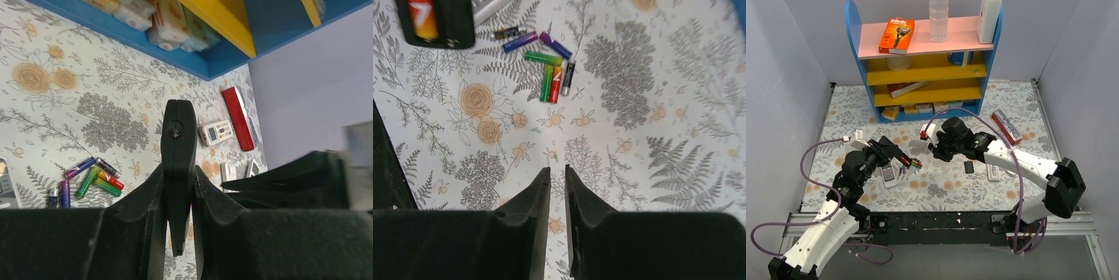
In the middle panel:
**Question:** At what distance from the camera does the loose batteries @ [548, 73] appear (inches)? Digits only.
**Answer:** 10.5

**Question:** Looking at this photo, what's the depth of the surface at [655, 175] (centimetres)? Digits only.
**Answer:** 29.0

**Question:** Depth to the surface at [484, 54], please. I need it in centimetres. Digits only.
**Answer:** 27.2

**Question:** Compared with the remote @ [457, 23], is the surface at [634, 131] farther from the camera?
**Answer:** yes

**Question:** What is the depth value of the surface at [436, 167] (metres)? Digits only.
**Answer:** 0.277

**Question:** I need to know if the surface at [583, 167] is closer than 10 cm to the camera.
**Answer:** no

